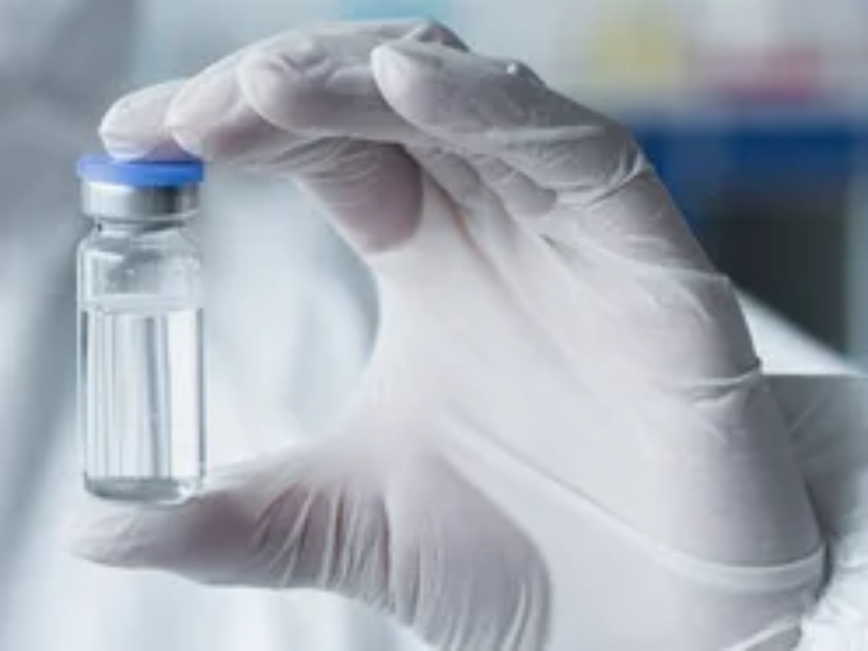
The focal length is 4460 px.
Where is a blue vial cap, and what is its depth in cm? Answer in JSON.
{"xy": [141, 173], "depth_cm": 70.9}
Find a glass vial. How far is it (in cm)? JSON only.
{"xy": [141, 330], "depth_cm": 78.0}
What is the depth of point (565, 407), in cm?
74.7
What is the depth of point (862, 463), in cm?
74.1
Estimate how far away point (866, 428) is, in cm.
74.4
